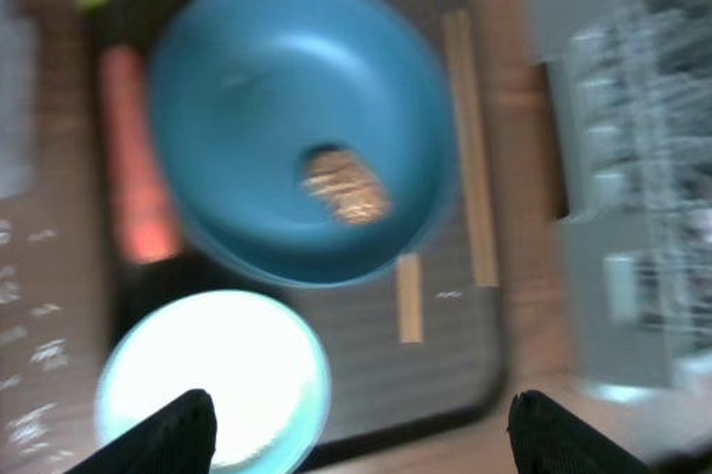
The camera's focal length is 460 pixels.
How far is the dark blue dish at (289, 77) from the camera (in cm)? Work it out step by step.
Actual size ≈ 19.7 cm
Opposite edges: (156, 143), (455, 143)
Apparent size = 455 - 156 = 299 px
Distance from the camera = focal length * actual size / apparent size = 460 * 19.7 / 299 = 30.3 cm
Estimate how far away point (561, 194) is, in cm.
43.3
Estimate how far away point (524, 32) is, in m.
0.430
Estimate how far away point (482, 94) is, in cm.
40.3
